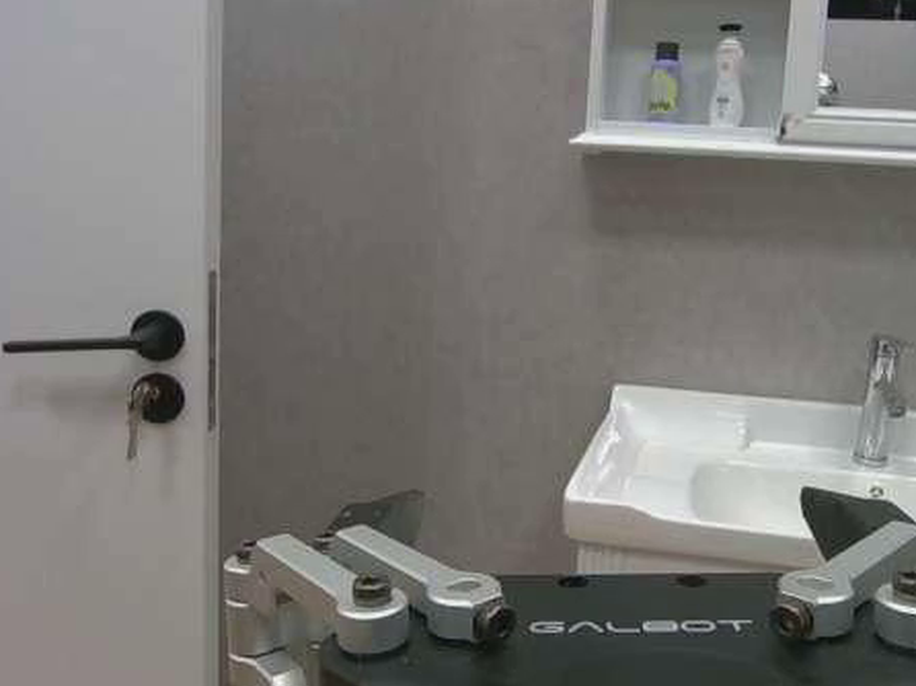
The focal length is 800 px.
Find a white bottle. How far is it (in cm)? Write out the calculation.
Pixel: (726, 101)
Edges: (728, 23), (728, 126)
Size in pixels = 126 − 23 = 103 px
Actual size ≈ 13.5 cm
Depth = focal length × actual size / size in pixels = 800 × 13.5 / 103 = 104.9 cm
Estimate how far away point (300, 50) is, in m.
1.259
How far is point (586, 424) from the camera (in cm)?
126.7
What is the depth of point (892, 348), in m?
1.113
